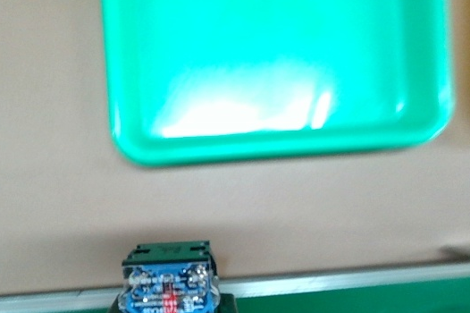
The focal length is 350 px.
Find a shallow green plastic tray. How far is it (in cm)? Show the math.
Location: (231, 66)
Endpoints: (107, 71), (449, 48)
Span in the image = √((449 − 107)² + (71 − 48)²) = 343 px
True span ≈ 25.2 cm
Depth = focal length × true span ÷ span in the image = 350 × 25.2 ÷ 343 = 25.7 cm
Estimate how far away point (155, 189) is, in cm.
28.0
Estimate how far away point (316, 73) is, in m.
0.276
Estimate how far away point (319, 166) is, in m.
0.279
